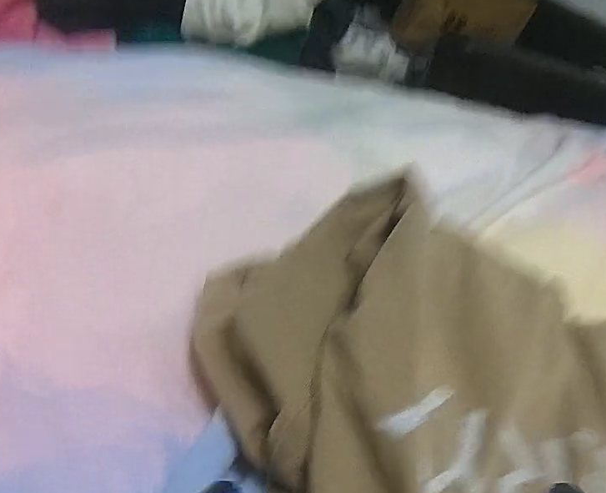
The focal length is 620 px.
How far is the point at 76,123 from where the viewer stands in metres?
0.326

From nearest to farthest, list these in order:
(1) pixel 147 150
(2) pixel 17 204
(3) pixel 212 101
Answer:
(2) pixel 17 204 → (1) pixel 147 150 → (3) pixel 212 101

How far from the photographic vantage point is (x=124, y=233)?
27.0cm

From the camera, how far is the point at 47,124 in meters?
0.321

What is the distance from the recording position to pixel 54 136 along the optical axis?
31.2 centimetres

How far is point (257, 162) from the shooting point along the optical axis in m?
0.348

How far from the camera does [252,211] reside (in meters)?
0.311

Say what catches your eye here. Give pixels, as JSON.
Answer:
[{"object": "tan shirt", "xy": [472, 364]}]

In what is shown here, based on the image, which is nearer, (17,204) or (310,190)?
(17,204)

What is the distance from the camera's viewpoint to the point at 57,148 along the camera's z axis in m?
0.303

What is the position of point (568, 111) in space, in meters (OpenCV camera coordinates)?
(0.505, -0.276, 1.115)

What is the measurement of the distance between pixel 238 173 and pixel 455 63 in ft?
2.595

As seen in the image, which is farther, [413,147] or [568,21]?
[568,21]

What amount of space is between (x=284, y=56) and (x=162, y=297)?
87.3 cm

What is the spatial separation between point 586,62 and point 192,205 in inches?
55.95

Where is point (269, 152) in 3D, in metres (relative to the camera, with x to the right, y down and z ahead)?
(-0.020, -0.055, 0.361)

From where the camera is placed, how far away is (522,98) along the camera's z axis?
41.94 inches

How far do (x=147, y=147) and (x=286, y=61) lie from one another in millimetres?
773
